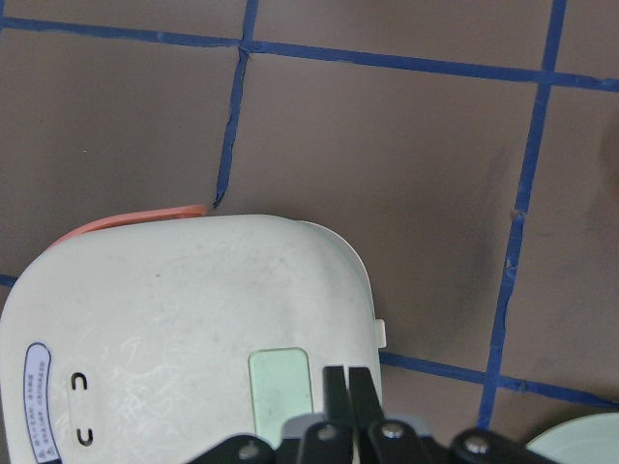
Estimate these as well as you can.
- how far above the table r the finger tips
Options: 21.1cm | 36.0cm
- 21.1cm
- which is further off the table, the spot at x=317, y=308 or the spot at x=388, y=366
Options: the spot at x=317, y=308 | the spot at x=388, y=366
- the spot at x=317, y=308
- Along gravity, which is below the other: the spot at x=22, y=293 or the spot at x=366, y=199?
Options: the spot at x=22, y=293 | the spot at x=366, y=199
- the spot at x=366, y=199
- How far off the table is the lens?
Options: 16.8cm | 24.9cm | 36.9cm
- 36.9cm
